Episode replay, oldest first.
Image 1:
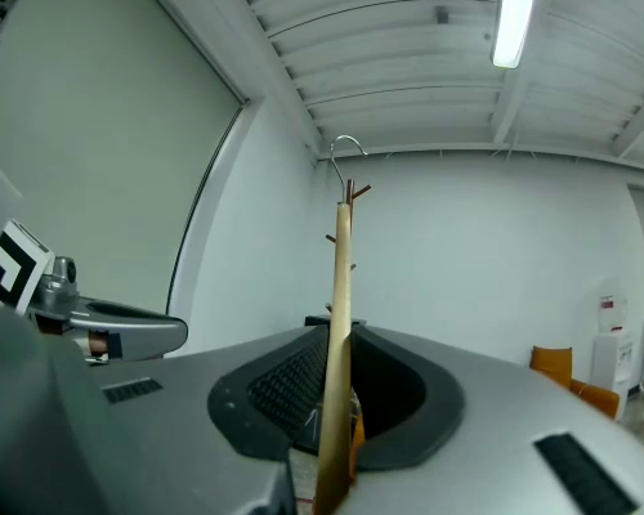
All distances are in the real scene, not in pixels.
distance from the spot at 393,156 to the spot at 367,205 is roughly 0.66 m
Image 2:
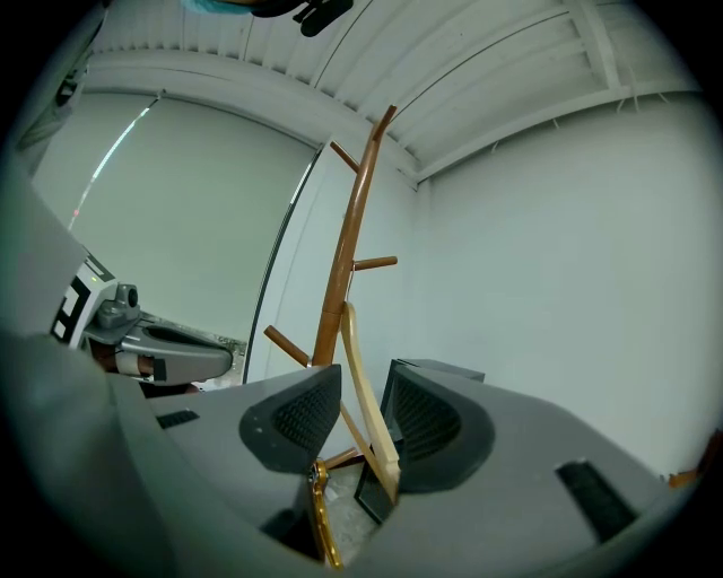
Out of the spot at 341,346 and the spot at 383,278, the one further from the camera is the spot at 383,278.
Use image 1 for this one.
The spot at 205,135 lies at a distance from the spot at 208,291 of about 1.02 m.
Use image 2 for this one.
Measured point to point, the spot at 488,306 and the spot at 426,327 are 0.48 m apart.
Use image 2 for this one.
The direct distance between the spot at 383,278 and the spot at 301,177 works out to 1.07 m.
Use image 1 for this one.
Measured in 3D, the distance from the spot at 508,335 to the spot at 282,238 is 2.07 m.
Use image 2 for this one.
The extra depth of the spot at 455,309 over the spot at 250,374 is 0.31 m.
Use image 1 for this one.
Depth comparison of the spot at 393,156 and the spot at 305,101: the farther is the spot at 393,156.
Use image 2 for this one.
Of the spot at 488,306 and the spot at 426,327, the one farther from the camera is the spot at 426,327.
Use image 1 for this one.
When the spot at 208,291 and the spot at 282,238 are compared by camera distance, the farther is the spot at 282,238.
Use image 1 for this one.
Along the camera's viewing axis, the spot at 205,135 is 1.07 m out.
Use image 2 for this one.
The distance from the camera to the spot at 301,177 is 1.22 m.
